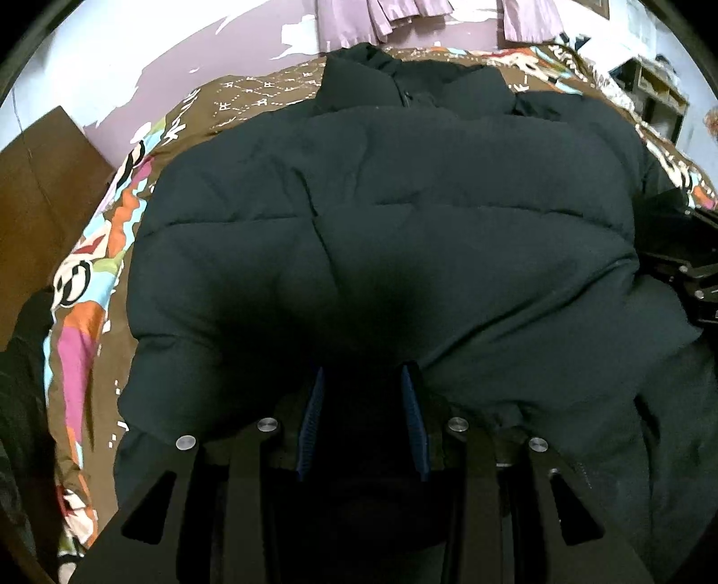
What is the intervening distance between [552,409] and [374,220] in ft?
0.377

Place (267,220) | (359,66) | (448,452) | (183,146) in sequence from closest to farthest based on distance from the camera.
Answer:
(448,452)
(267,220)
(359,66)
(183,146)

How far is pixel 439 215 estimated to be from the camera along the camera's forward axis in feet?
0.373

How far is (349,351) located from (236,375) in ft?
0.163

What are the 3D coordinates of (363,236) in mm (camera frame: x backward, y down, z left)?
(-114, -28, -1)

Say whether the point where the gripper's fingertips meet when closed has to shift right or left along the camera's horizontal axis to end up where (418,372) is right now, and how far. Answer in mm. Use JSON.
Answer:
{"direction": "right", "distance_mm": 22}

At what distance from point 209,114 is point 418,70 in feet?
1.462

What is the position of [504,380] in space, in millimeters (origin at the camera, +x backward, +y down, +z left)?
(-101, 33, -60)

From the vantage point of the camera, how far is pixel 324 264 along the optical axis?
11.3 cm

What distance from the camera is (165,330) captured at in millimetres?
103

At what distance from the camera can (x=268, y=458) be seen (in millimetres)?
61

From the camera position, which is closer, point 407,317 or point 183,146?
point 407,317

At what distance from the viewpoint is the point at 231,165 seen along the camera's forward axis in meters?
0.135

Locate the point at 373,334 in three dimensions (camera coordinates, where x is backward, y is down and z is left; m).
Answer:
(-0.111, 0.013, -0.005)

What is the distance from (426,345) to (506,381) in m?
0.039

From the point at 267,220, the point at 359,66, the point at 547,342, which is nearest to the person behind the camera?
the point at 547,342

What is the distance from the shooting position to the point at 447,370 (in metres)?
0.108

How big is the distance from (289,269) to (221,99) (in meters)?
0.598

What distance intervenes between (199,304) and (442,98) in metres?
0.287

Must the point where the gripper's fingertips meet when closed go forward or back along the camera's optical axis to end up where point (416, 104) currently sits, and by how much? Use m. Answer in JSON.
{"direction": "forward", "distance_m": 0.072}

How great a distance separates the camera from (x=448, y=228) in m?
0.110

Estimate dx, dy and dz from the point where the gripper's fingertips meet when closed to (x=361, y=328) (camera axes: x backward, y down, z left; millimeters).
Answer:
(19, -24, 0)

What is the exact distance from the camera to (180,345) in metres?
0.102

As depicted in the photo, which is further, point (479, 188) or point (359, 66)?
point (359, 66)

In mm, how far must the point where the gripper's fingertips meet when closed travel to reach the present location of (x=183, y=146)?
527

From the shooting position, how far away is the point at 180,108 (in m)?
0.471
